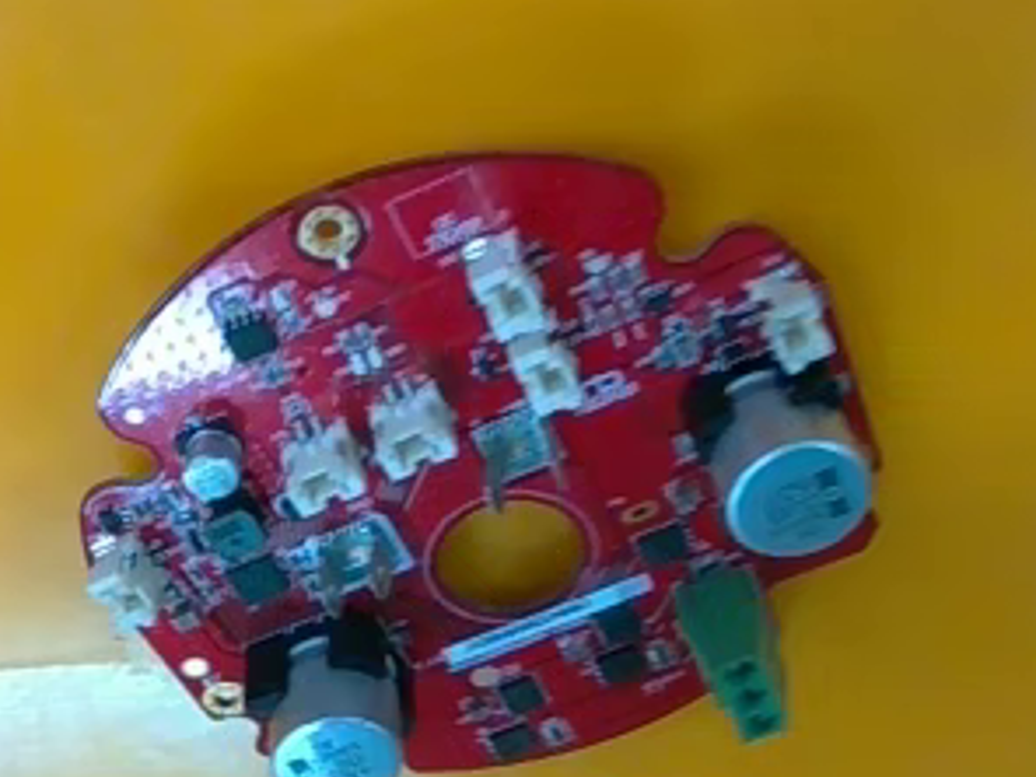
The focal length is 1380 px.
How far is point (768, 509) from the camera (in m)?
0.15
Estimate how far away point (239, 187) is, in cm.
15.7
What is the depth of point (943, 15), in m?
0.15
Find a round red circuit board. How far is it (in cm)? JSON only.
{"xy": [481, 502], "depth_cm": 16.4}
